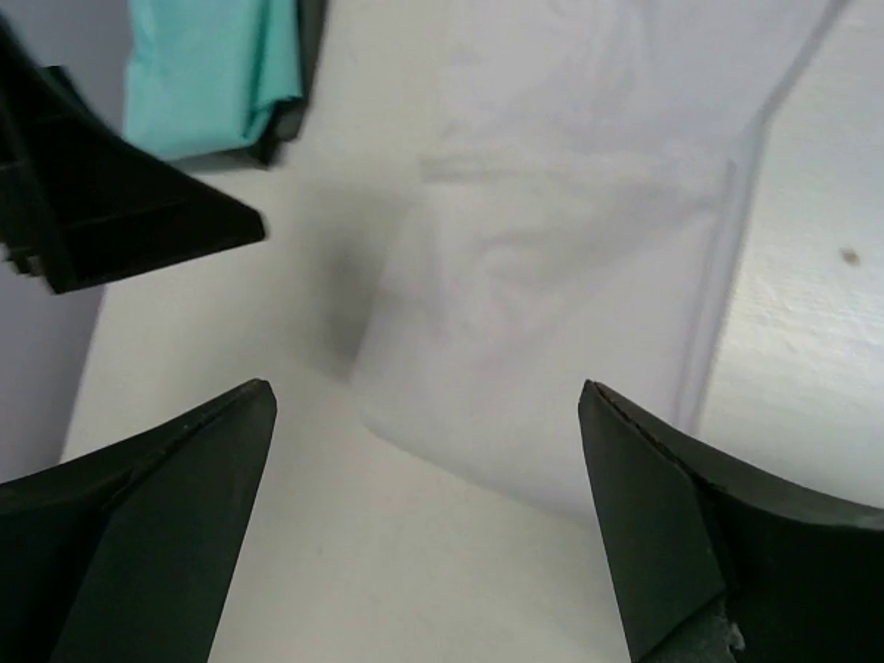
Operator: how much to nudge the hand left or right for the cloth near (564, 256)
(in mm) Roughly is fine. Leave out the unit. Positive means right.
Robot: 72
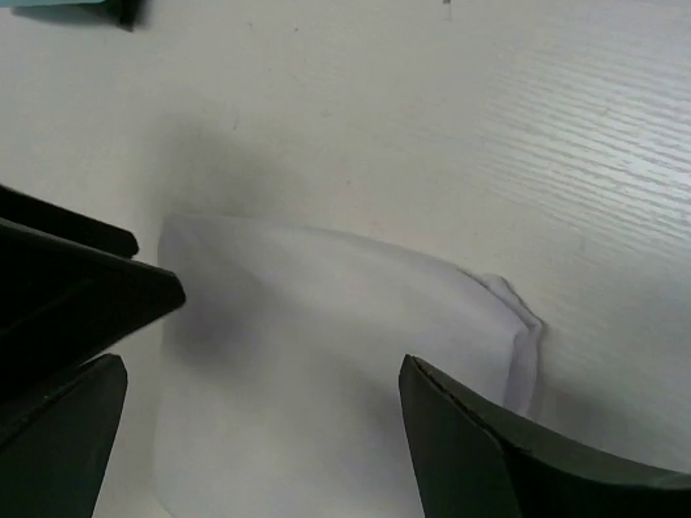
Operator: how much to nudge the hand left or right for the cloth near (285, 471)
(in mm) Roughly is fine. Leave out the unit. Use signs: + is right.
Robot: 7
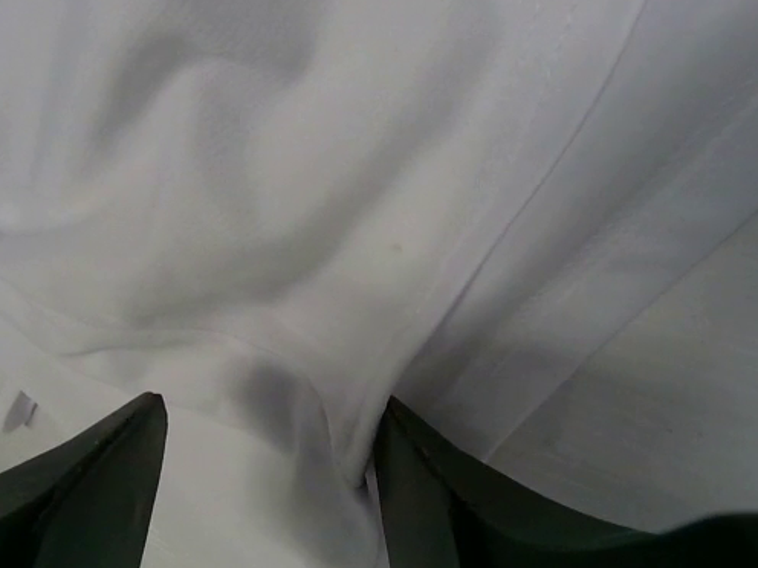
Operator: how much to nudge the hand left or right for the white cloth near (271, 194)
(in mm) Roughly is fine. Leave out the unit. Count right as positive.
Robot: 1
